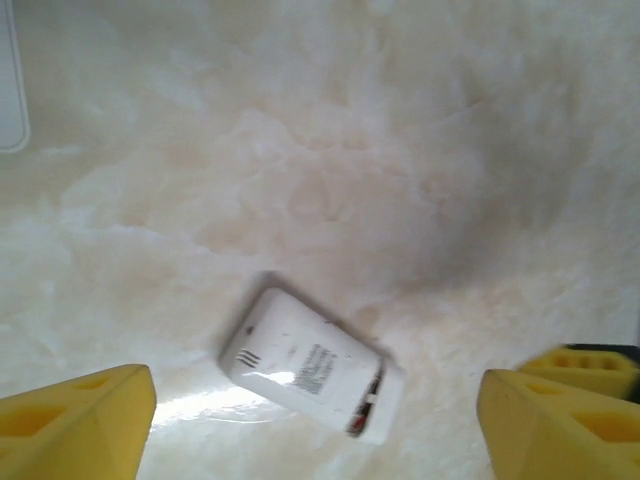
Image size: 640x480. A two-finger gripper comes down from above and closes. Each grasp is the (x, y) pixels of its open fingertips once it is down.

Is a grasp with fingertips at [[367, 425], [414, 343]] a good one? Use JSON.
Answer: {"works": false, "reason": "finger_hits_object"}

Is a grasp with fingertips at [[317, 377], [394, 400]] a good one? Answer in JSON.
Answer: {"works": false, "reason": "finger_hits_object"}

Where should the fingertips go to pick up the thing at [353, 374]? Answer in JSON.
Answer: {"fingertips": [[293, 426], [353, 318]]}

